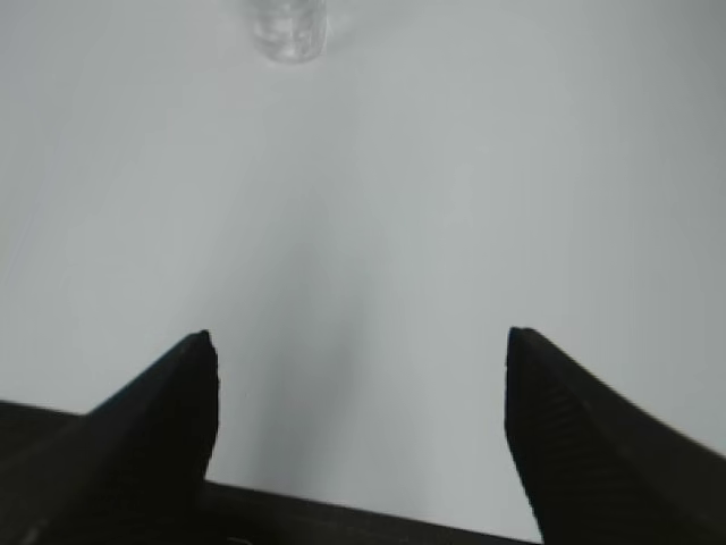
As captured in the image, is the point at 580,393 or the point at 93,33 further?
the point at 93,33

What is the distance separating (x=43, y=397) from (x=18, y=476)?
0.330 m

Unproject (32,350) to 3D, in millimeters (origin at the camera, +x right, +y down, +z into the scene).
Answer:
(-216, 64, 364)

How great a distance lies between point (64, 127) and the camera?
1.434 feet

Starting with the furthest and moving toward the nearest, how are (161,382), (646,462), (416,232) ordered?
(416,232)
(161,382)
(646,462)

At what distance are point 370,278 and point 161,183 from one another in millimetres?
174

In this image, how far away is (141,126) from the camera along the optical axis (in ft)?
1.449

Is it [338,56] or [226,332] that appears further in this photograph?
[338,56]

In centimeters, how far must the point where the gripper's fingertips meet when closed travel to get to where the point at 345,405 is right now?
25.0

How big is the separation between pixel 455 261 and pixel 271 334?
5.57 inches

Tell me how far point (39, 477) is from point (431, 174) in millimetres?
390

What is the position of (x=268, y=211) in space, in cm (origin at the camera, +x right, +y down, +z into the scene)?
(-7.3, -3.0, 41.6)

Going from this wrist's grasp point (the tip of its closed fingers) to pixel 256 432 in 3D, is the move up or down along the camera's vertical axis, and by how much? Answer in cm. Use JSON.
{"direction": "down", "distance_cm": 8.7}

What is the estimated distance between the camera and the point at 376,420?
35.7cm

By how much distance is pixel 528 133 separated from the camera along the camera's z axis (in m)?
0.459

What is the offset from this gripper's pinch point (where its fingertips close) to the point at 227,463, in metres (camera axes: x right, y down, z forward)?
(-0.083, 0.104, 0.221)

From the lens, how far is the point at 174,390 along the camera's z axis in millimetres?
95

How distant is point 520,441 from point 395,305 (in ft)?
0.915

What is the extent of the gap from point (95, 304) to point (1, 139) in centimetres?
16.3

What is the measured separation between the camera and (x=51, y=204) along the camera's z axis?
409mm

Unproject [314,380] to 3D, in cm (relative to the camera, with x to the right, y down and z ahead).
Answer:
(-3.3, 8.4, 36.5)

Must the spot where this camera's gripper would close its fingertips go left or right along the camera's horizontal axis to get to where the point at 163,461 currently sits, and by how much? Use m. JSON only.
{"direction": "left", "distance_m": 0.032}

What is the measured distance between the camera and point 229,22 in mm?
493

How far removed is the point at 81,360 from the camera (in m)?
0.363

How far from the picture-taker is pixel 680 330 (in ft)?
1.293

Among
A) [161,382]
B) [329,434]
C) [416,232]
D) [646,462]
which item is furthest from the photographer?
[416,232]

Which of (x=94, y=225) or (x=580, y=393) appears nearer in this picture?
(x=580, y=393)
